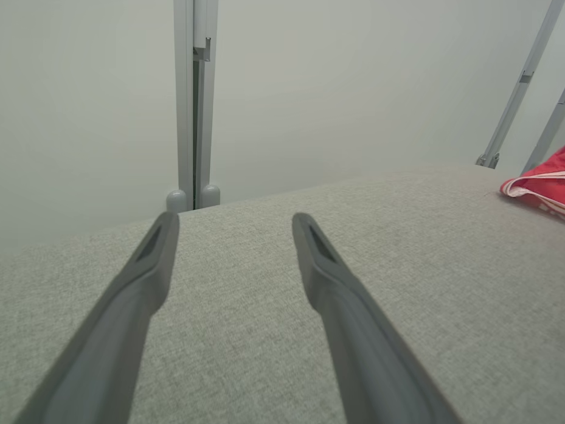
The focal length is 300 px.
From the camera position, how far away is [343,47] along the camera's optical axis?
596 mm

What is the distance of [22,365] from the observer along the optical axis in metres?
0.126

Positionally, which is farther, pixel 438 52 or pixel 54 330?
pixel 438 52

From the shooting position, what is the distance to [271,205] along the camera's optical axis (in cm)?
30.3

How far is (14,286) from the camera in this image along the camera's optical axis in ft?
0.557

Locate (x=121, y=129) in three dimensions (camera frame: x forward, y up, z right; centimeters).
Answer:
(44.0, 13.1, -25.5)

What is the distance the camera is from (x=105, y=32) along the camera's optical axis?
368mm

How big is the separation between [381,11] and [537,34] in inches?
26.88

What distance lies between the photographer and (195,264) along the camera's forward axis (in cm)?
20.5

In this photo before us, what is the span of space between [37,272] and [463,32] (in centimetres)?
97.3

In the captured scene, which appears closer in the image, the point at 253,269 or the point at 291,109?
the point at 253,269

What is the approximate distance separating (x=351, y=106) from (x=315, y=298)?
676 millimetres

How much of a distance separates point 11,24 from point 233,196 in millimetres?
443

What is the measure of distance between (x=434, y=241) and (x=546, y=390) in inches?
4.98

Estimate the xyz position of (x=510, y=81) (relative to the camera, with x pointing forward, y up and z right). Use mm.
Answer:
(995, 414, 721)

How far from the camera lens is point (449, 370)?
0.521 feet

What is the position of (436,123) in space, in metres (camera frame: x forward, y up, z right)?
(0.891, 0.253, 0.435)

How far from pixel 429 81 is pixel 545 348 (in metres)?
0.764

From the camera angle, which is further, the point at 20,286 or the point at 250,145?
the point at 250,145

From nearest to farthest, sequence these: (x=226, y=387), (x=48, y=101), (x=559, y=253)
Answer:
(x=226, y=387) → (x=559, y=253) → (x=48, y=101)

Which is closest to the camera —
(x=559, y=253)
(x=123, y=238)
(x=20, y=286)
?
(x=20, y=286)

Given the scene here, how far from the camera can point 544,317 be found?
20.1 cm

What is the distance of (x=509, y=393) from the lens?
0.153 m
